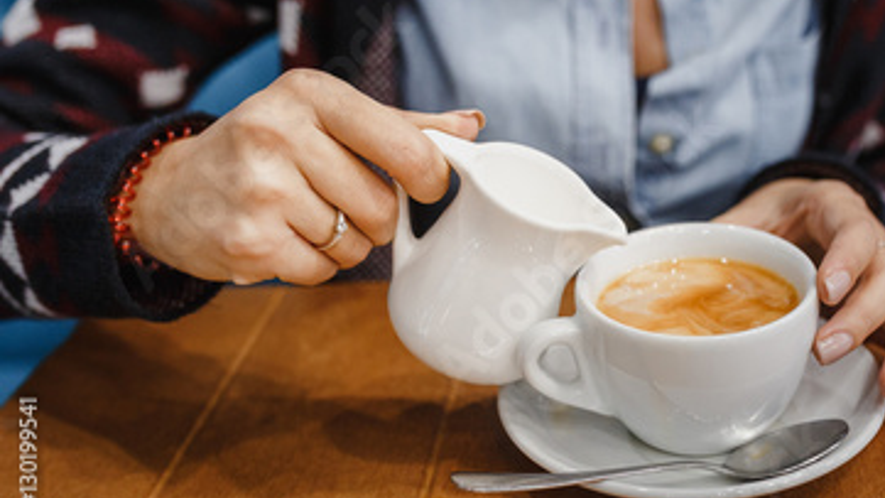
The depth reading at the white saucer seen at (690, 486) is 614 mm.
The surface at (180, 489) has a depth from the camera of 652 mm.
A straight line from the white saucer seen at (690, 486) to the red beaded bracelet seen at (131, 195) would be 261 mm long.
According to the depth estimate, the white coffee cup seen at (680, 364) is 604 mm from the camera.
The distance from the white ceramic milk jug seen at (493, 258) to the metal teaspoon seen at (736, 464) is 118 mm.
